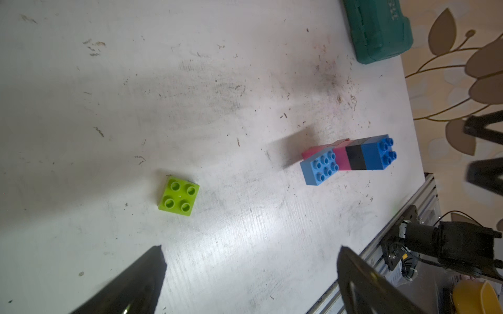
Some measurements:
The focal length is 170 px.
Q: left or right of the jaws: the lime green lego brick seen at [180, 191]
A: left
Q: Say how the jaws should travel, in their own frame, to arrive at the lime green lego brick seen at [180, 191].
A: 2.8 in left, 0.9 in down, 3.3 in forward.
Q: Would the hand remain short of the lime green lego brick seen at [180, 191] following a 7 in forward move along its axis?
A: No.
